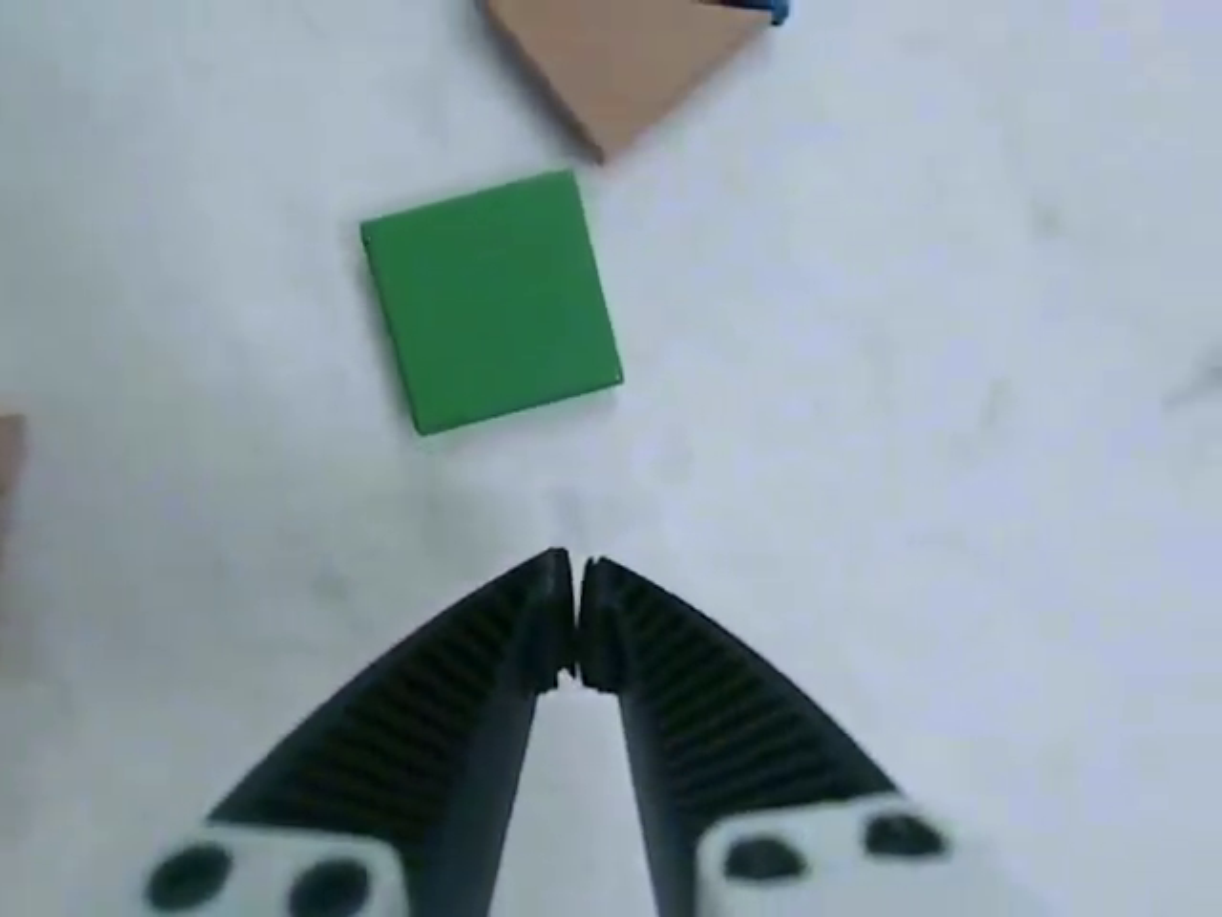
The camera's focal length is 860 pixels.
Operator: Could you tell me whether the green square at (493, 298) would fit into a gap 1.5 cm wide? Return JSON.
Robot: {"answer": false}
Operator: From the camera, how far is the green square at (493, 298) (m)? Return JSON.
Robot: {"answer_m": 0.14}
